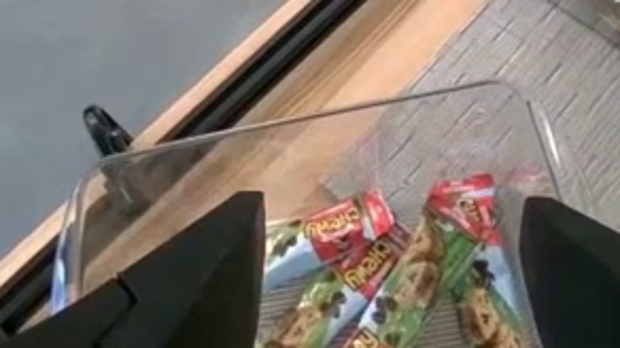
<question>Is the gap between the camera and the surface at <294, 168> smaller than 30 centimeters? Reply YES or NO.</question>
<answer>NO.</answer>
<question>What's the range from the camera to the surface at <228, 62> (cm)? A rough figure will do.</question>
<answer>About 47 centimeters.</answer>
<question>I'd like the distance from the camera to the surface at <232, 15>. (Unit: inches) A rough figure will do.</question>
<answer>About 63 inches.</answer>
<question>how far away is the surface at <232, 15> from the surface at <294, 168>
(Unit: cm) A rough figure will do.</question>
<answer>About 123 centimeters.</answer>
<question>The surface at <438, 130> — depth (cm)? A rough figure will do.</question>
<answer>About 44 centimeters.</answer>
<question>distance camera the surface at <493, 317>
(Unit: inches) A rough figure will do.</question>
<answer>About 14 inches.</answer>
